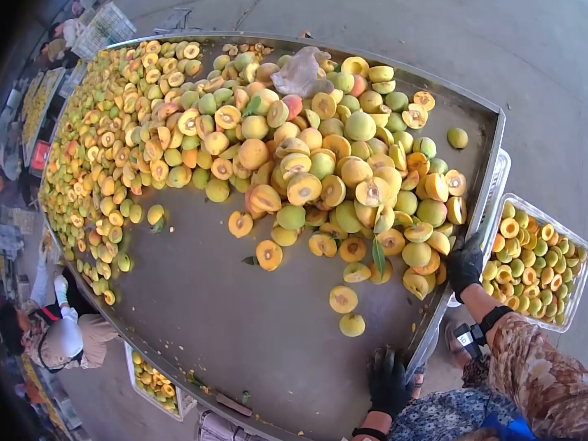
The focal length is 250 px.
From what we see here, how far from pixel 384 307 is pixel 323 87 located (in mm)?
514

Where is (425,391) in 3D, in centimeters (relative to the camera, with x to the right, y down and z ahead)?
(51.7, 75.4, 80.1)

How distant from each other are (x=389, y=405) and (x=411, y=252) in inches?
14.16

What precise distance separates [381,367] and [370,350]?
59mm

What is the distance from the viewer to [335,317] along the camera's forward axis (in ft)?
1.826

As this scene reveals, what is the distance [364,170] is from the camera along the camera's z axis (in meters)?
0.442

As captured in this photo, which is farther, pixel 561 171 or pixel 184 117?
pixel 561 171

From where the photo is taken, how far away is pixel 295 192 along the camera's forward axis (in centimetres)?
46.5

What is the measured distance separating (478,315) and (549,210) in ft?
3.309

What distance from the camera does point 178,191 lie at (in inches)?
27.56

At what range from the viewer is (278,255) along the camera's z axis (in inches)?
22.39

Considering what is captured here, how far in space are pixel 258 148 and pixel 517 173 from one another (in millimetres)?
1093

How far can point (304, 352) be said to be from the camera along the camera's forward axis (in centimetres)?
56.6

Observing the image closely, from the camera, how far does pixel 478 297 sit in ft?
1.131

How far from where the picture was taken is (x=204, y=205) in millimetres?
661

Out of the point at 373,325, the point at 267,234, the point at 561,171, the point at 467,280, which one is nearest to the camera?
the point at 467,280

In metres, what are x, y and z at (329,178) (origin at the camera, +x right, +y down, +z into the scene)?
(0.065, -0.079, 0.472)

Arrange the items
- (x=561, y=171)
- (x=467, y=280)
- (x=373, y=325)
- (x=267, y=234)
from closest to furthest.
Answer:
(x=467, y=280)
(x=373, y=325)
(x=267, y=234)
(x=561, y=171)

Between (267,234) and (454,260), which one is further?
(267,234)

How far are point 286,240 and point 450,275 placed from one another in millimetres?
364

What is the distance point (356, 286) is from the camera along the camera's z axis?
0.546 m

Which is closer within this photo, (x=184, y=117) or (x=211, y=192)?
(x=184, y=117)

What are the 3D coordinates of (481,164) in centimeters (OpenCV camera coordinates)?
(45.4, -14.4, 48.7)
